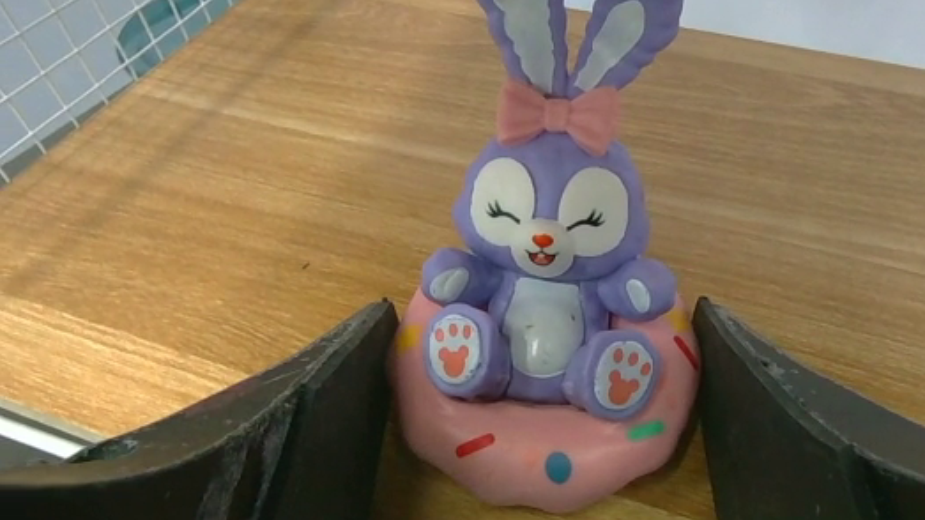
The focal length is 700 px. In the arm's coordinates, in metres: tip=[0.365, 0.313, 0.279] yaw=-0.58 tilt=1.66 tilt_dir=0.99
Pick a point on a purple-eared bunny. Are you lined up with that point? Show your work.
Purple-eared bunny: pixel (547, 273)
Spot straight below the gripper: (546, 319)
Error right in the image ≈ 0.000 m
Error up in the image ≈ -0.008 m (measured parallel to the ground, though from here the point appears above the landing spot)
Image right, in the arm's axes = (cos(yaw), sin(yaw)) = (cos(-0.58), sin(-0.58)) = (0.836, -0.548)
Image up, in the arm's axes = (-sin(yaw), cos(yaw)) = (0.548, 0.836)
Move = error right × image right + error up × image up = 0.000 × (0.836, -0.548) + (-0.008) × (0.548, 0.836) = (-0.004, -0.007) m
Goal = tip + move = (0.365, 0.313) + (-0.004, -0.007) = (0.361, 0.306) m
Distance to move = √((-0.004)² + (-0.007)²) = 0.008 m
Lined up (within 0.02 m)? 0.008 < 0.02, so yes
